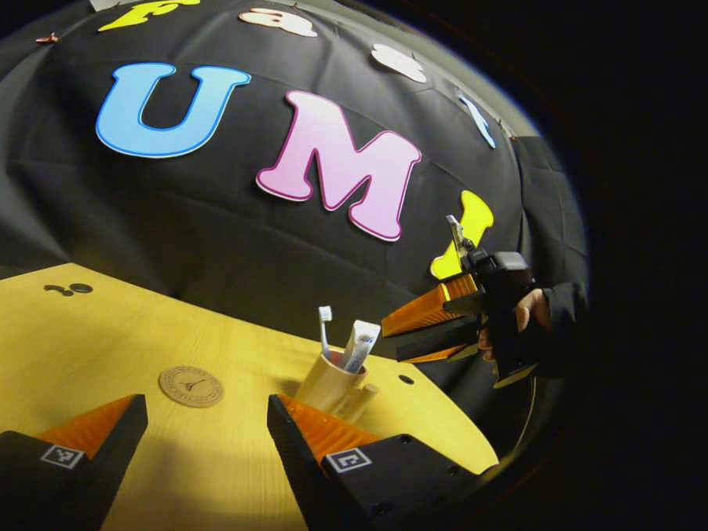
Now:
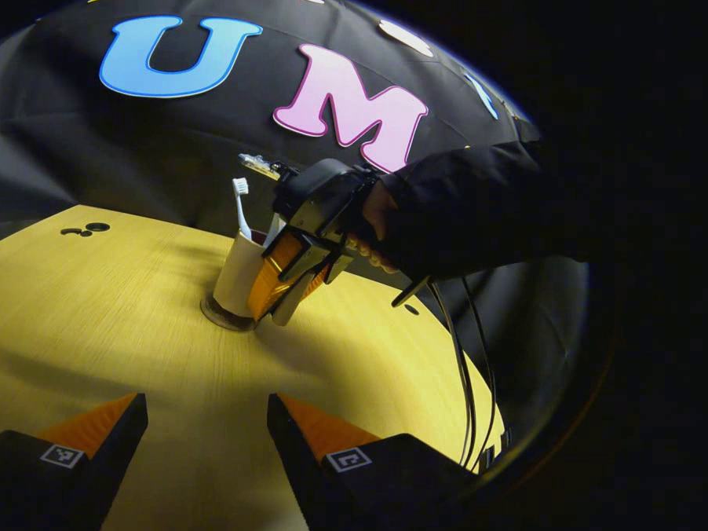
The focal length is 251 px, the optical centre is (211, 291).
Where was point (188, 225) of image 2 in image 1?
[171, 296]
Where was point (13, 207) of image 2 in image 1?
[9, 253]
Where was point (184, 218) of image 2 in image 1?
[167, 288]
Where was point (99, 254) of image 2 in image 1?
[79, 313]
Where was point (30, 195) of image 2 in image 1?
[26, 244]
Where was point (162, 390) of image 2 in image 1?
hidden
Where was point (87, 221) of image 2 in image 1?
[72, 280]
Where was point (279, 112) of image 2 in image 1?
[262, 175]
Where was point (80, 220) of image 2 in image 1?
[65, 278]
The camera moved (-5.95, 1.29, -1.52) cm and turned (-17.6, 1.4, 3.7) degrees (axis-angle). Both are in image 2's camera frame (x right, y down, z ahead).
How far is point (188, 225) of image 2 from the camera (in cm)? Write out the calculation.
Same point in image 1: (171, 296)
Lens distortion: too large to triangulate
Depth ≈ 58.3 cm
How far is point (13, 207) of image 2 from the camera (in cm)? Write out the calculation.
Same point in image 1: (9, 253)
Lens distortion: too large to triangulate
Depth ≈ 44.6 cm
